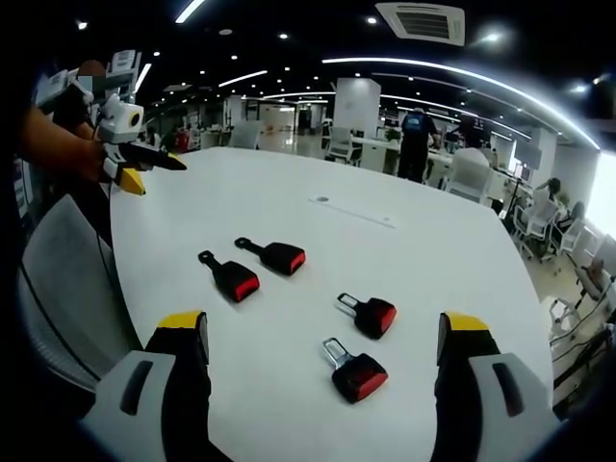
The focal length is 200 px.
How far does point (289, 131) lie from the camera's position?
237.41 inches

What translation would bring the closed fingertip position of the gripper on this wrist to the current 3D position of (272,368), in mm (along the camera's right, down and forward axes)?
(-55, 109, 73)

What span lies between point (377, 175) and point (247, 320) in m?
1.079

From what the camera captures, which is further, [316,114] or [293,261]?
[316,114]

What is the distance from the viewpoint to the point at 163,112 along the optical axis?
179.19 inches

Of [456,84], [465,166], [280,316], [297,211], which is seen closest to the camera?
[280,316]

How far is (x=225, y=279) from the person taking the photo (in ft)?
0.934

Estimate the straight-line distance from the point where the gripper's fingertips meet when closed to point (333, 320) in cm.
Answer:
16.6

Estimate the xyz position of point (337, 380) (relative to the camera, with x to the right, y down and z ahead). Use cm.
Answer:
(2.5, 16.9, 17.5)

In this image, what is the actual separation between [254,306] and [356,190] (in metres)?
0.669

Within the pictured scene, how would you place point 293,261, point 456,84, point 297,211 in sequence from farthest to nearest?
point 456,84 > point 297,211 > point 293,261

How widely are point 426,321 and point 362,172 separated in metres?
0.994

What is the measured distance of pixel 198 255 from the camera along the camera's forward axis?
36.7cm

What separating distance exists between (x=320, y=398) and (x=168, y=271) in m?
0.344

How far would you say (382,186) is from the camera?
0.922m

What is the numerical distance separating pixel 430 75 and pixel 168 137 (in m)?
6.931

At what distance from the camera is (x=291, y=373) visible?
19.5cm

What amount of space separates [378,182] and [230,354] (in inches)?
38.22

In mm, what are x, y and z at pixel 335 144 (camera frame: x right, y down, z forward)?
(344, -1371, 3221)

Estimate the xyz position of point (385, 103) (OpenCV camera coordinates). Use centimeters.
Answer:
(234.7, -409.8, 560.2)

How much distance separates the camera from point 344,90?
458.1 cm

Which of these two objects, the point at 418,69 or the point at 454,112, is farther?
the point at 454,112

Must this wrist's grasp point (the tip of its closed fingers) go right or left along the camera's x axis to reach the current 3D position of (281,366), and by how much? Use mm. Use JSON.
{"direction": "left", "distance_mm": 45}

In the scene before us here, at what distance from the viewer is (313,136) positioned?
5715mm

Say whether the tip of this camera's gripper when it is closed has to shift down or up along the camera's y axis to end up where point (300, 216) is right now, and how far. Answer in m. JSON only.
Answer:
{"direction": "up", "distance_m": 0.091}

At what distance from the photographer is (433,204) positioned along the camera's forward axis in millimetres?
772

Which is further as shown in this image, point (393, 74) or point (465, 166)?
point (393, 74)
